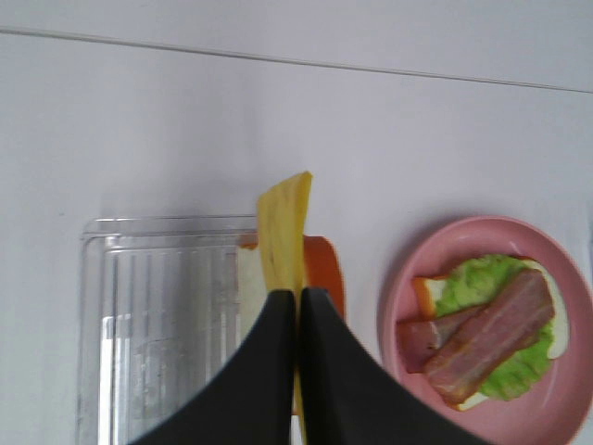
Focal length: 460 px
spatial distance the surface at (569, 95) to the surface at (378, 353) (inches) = 13.6
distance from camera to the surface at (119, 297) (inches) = 13.2
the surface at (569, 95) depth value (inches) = 19.4
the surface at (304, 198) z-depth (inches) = 5.5
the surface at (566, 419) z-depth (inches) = 15.6
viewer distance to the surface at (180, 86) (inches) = 14.7
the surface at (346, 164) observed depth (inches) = 16.0
